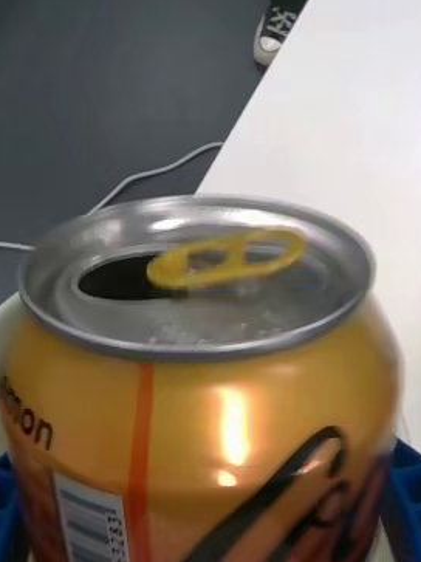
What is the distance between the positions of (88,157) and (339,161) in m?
0.937

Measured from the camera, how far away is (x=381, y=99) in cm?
57.4

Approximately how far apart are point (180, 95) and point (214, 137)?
13.9 centimetres

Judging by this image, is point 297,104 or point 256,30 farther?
point 256,30

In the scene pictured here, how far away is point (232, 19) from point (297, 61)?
102.9 centimetres

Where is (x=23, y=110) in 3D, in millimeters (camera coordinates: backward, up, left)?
(-1422, 401, 438)

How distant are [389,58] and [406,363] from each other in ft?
0.978

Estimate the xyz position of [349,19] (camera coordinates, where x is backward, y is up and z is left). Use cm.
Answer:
(-59.9, 26.1, -13.8)

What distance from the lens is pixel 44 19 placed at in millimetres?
1503

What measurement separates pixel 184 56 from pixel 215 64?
0.078m

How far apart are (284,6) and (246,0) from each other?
0.110m

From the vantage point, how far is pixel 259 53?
1.458m

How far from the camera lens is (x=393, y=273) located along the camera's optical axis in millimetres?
527

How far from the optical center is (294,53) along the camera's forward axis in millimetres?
585

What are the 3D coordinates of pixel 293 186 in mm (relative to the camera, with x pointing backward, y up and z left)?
(-548, 85, -75)

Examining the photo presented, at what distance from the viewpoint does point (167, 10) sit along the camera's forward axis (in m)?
1.516

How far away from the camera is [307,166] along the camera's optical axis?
0.553 m

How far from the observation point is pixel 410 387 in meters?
0.499

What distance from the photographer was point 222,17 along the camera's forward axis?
1511 mm
